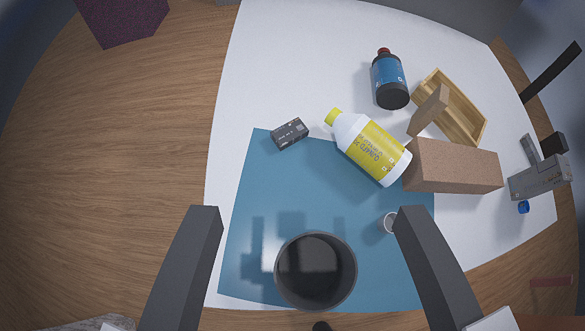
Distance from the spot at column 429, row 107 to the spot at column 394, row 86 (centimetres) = 7.1
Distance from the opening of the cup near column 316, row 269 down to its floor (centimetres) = 6.9
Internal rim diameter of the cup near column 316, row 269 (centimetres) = 8.7
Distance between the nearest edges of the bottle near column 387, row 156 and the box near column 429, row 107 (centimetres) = 6.8
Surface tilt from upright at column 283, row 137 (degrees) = 90
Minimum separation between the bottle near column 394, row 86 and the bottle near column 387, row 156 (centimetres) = 6.6
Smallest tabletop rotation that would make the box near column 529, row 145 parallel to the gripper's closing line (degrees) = 66
